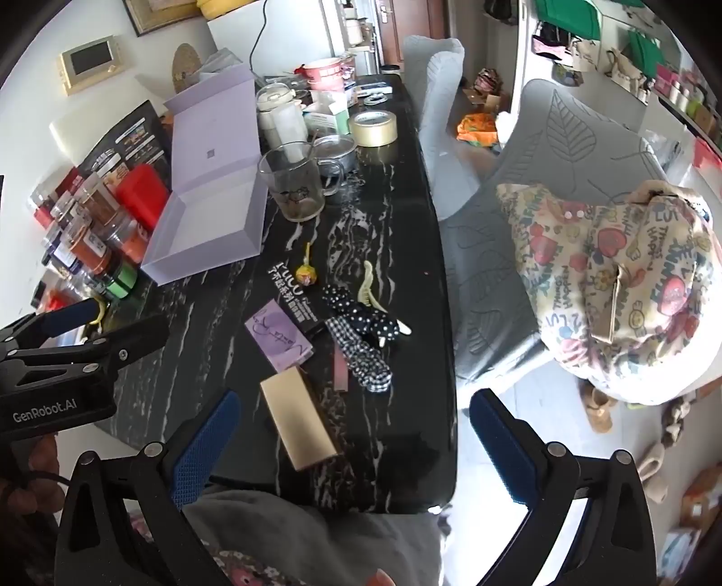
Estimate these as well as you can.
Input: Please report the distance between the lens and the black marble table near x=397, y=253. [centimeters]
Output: ~37.2 centimeters
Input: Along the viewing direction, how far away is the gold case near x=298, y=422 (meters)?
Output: ~0.248 meters
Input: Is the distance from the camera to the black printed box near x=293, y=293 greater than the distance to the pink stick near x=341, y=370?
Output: Yes
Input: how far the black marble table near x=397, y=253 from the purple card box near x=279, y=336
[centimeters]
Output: ~19.1 centimeters
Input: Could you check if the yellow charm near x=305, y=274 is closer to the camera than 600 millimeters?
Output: Yes
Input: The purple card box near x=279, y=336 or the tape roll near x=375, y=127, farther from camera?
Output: The tape roll
